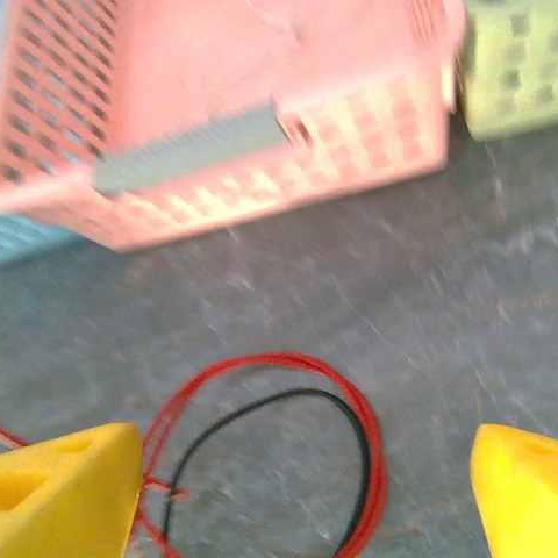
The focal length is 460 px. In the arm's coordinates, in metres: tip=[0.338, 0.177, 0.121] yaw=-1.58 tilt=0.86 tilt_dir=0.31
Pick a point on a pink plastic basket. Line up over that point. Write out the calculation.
Pink plastic basket: pixel (221, 92)
Where the gripper would land: (396, 443)
Offset right in the picture ~ -0.093 m
Offset up in the picture ~ 0.202 m
Picture right, in the arm's axes = (cos(yaw), sin(yaw)) = (cos(-1.58), sin(-1.58)) = (-0.009, -1.000)
Picture up, in the arm's axes = (-sin(yaw), cos(yaw)) = (1.000, -0.009)
Move = offset right * picture right + offset up * picture up = -0.093 * (-0.009, -1.000) + 0.202 * (1.000, -0.009) = (0.203, 0.091) m
New position = tip + move = (0.338, 0.177) + (0.203, 0.091) = (0.541, 0.268) m
Length of the move = sqrt(0.203**2 + 0.091**2) = 0.222 m
Lined up before moving (within 0.02 m)? 0.222 >= 0.02, so no
